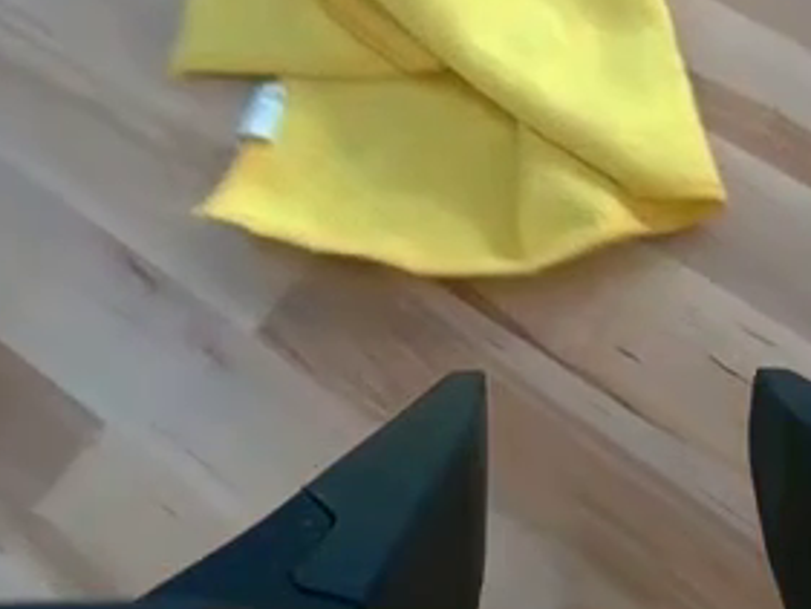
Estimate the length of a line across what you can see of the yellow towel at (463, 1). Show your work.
Physical size ≈ 16.0 cm
Edge pixels: (189, 1), (662, 1)
Size in the image = 662 - 189 = 473 px
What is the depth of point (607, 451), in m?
0.266
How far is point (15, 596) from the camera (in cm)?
25.5
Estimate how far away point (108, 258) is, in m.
0.290
